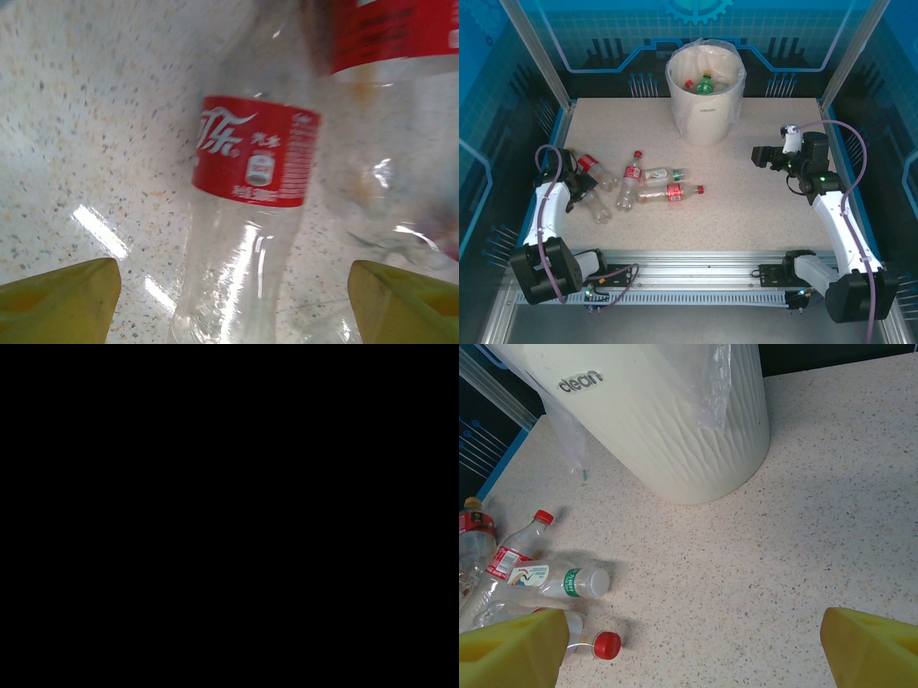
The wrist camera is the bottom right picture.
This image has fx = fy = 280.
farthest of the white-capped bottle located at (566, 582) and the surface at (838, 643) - the white-capped bottle located at (566, 582)
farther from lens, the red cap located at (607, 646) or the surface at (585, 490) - the surface at (585, 490)
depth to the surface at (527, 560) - 46.3 cm
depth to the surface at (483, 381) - 73.1 cm
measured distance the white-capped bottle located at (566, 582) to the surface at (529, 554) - 13.5 cm
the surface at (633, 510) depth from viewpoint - 46.7 cm
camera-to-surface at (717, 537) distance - 37.9 cm
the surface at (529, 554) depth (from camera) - 47.0 cm
